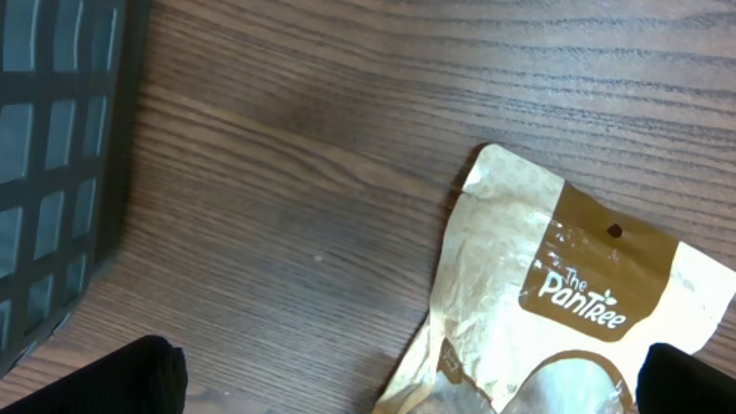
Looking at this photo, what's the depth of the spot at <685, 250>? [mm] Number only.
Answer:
231
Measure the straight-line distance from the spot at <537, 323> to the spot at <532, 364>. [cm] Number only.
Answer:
2
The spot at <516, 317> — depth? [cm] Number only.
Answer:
22
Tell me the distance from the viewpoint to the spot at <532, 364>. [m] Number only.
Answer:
0.23
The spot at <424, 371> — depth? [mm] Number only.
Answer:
260
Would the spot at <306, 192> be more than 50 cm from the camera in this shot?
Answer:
no
